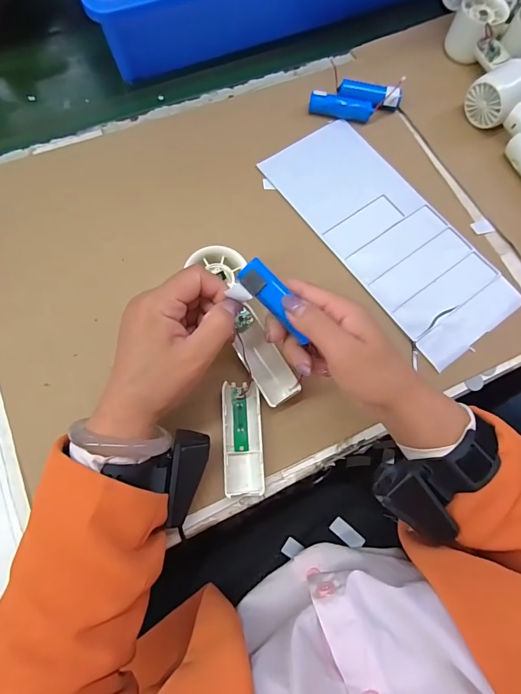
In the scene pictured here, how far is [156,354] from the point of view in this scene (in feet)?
0.880

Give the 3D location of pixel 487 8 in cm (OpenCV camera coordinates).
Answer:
(27.4, -41.0, 47.4)

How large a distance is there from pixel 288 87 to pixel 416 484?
470mm

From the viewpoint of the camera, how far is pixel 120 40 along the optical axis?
443mm

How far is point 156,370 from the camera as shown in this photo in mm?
268

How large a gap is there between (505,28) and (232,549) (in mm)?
703

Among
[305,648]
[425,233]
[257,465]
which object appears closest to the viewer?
[305,648]

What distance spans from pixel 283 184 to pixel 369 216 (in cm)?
10.1

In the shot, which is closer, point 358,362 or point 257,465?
point 358,362

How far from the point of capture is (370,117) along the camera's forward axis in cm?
46.9

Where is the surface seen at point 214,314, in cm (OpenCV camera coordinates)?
(-3.1, -2.2, 27.7)

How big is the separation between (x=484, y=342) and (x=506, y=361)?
0.027m

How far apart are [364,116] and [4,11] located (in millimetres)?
487

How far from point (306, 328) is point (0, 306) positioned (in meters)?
0.305

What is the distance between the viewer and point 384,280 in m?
0.411

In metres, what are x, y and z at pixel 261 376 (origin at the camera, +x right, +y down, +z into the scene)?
(0.001, 0.027, 0.364)

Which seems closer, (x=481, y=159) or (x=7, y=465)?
(x=7, y=465)

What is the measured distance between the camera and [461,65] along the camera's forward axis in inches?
19.79

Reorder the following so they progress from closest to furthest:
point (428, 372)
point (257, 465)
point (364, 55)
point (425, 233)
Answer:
1. point (257, 465)
2. point (428, 372)
3. point (425, 233)
4. point (364, 55)

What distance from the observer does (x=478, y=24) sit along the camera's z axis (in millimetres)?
458

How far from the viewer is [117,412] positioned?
274 millimetres

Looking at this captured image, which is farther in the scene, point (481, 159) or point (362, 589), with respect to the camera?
point (481, 159)

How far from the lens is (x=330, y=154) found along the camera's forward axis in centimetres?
45.9
